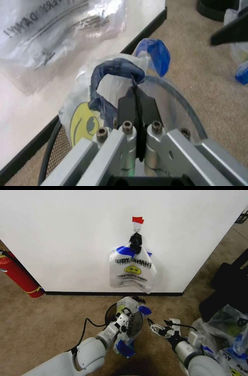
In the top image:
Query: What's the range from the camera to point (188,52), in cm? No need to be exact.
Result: Around 58 cm.
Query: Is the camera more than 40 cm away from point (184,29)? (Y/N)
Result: Y.
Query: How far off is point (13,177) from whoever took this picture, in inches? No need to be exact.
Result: Somewhere near 18 in.
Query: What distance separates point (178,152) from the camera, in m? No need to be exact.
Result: Around 0.07 m.
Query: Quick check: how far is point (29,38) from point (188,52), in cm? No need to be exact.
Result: Just about 60 cm.
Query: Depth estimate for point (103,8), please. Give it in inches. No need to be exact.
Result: I'd say 13 in.
